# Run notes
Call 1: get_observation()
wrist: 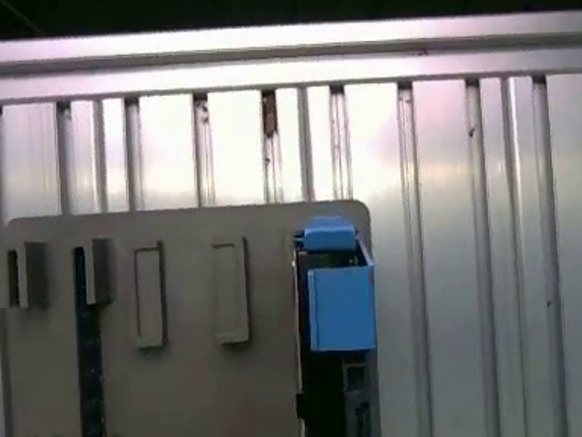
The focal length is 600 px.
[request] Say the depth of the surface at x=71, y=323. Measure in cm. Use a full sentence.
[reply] The surface at x=71, y=323 appears at a camera distance of 34.3 centimeters.
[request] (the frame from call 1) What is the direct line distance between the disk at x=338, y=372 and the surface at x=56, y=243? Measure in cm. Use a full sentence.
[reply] In the real scene, the disk at x=338, y=372 and the surface at x=56, y=243 are separated by 21.6 centimeters, point to point.
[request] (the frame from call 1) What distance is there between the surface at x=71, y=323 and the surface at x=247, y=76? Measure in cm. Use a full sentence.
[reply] Taking depth into account, the surface at x=71, y=323 and the surface at x=247, y=76 are 17.3 centimeters apart.
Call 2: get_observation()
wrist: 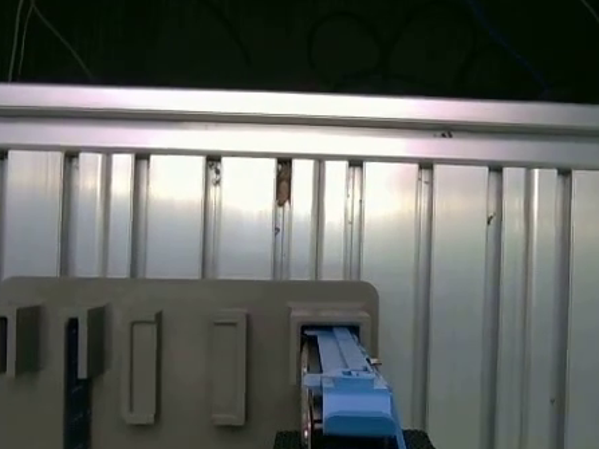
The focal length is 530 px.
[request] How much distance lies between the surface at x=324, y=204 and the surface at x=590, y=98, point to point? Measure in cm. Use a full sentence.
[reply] Between the surface at x=324, y=204 and the surface at x=590, y=98, the distance is 107.8 centimeters.
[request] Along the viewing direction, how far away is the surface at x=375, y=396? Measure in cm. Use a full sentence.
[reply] Measured from the camera, the surface at x=375, y=396 is 13.4 centimeters away.
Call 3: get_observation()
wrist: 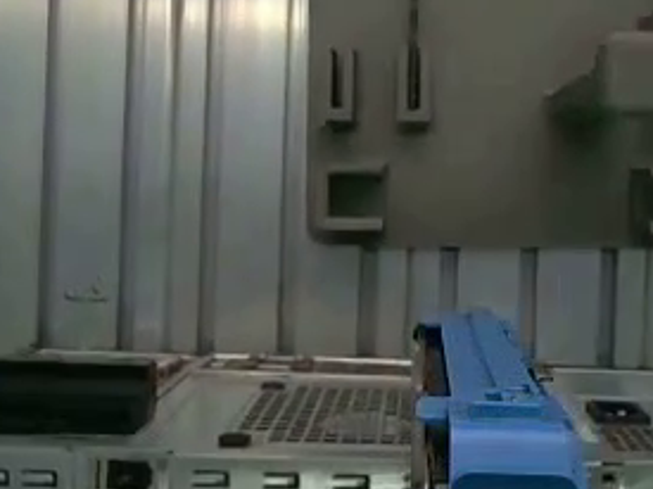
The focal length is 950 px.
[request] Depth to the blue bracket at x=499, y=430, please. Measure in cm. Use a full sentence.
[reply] From the lens, the blue bracket at x=499, y=430 is about 13.7 centimeters away.
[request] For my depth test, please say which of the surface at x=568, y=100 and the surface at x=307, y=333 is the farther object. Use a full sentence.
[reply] Comparing the surface at x=307, y=333 and the surface at x=568, y=100, the more distant object is the surface at x=307, y=333.
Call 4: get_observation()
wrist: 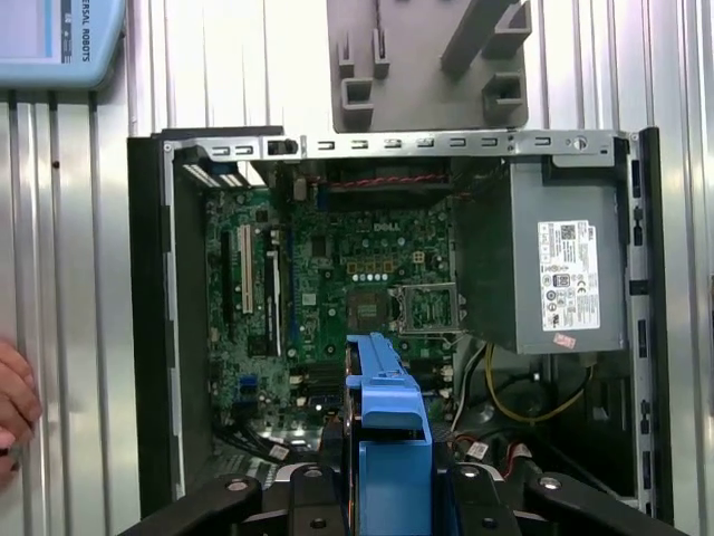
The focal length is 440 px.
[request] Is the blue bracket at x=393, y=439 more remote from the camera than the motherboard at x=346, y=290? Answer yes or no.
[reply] no
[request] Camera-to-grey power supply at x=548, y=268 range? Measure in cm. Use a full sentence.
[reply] The z-distance from the camera to the grey power supply at x=548, y=268 is 31.4 centimeters.
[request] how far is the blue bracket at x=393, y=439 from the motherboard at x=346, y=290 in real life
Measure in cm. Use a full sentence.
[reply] The distance from the motherboard at x=346, y=290 to the blue bracket at x=393, y=439 is 31.7 centimeters.
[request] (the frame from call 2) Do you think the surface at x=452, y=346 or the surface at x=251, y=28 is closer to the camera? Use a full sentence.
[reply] Between the surface at x=452, y=346 and the surface at x=251, y=28, the one closer to the camera is the surface at x=452, y=346.
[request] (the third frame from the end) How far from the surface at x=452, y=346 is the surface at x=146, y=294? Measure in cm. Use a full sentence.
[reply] The 3D distance between the surface at x=146, y=294 and the surface at x=452, y=346 comes to 17.2 centimeters.
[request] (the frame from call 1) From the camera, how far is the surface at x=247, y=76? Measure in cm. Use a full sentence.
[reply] Measured from the camera, the surface at x=247, y=76 is 35.7 centimeters away.
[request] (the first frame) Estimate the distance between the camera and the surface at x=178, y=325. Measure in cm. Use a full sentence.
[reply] From the lens, the surface at x=178, y=325 is about 33.9 centimeters away.
